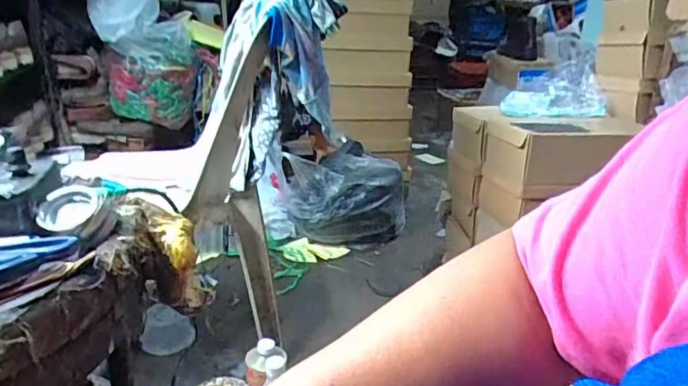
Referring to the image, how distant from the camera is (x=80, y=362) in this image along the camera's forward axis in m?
0.373

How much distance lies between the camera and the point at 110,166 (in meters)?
1.129

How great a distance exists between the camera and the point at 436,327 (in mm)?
289

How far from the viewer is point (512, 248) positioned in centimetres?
31.4

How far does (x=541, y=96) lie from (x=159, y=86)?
3.730 ft

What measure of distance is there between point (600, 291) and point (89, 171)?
42.01 inches

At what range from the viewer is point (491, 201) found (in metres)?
1.163

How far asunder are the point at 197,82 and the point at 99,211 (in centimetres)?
140.2

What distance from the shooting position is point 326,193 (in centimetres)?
159.8

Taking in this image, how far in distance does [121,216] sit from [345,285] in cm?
105.2

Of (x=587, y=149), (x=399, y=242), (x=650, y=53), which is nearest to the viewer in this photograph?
(x=587, y=149)

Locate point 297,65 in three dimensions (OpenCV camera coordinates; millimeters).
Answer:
(-74, -206, 866)

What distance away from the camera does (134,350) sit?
3.688 ft

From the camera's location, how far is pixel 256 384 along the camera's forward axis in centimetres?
94.1

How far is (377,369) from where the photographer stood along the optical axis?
0.928 ft

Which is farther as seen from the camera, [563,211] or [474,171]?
[474,171]

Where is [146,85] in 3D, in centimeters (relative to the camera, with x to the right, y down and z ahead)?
(-61.7, -33.6, 168.2)

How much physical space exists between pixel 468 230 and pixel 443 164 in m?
1.165

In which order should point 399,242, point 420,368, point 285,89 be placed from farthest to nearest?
point 399,242 > point 285,89 > point 420,368

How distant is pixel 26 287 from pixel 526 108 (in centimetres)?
111.7

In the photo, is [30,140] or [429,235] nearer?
[30,140]

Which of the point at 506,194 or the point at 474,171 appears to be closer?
the point at 506,194

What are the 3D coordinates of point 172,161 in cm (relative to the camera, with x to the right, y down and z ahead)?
(-36.9, -6.8, 115.8)
